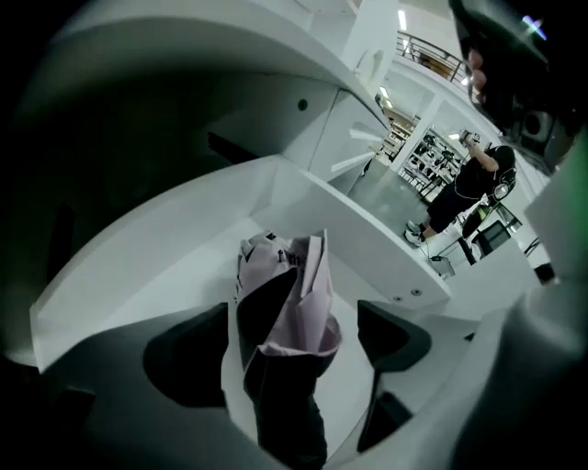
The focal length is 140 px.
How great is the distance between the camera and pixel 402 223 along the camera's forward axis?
1.66 metres

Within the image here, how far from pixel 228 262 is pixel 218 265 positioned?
0.042 ft

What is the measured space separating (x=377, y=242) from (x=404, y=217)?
2.28m

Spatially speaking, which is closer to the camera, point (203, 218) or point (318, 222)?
point (203, 218)

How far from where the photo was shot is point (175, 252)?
0.13 metres

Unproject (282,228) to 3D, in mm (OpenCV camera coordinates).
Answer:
(-19, -11, 212)

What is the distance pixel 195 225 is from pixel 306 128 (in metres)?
0.18

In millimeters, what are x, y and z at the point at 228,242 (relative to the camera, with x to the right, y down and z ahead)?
(-87, 9, 170)

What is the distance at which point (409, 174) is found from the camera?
2.94 meters

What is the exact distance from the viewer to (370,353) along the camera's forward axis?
0.08 m

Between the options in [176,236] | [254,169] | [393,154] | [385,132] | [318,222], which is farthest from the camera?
[393,154]

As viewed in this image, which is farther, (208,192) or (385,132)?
(385,132)

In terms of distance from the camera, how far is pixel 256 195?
19.3 centimetres

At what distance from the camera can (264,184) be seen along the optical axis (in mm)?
191

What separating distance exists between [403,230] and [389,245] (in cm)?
194.1

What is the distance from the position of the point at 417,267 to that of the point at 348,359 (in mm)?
141

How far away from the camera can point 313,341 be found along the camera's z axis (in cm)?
8.4

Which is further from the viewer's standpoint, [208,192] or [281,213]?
[281,213]

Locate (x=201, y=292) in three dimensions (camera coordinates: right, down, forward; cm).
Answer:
(-10.1, 6.2, 12.7)

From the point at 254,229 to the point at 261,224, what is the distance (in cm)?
1.5

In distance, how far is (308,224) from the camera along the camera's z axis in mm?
208

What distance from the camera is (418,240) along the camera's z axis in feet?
4.88

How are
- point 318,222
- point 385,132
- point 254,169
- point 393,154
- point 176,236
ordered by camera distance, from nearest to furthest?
1. point 176,236
2. point 254,169
3. point 318,222
4. point 385,132
5. point 393,154
